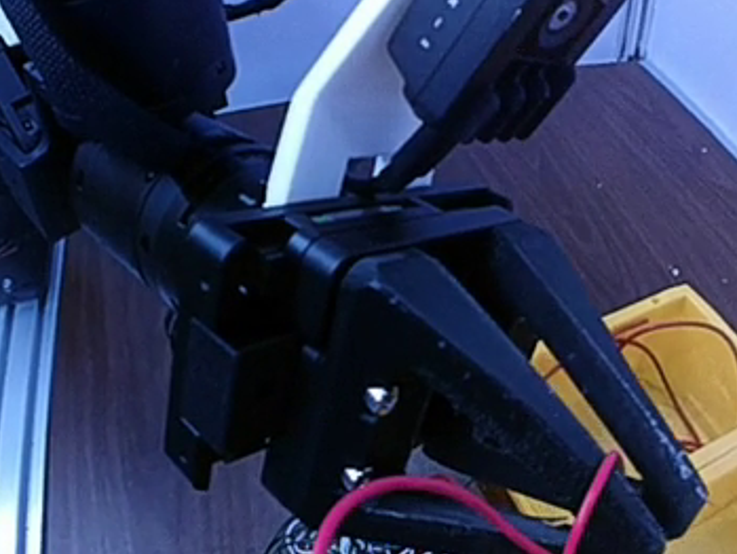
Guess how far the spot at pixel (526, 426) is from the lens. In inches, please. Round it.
5 inches
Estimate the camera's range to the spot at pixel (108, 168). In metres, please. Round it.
0.21 metres
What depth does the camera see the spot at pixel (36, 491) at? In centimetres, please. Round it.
44 centimetres
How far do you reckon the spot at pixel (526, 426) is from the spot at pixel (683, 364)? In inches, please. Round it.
16 inches
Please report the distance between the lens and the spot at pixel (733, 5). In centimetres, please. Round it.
70 centimetres
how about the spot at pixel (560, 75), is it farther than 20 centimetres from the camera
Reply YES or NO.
NO
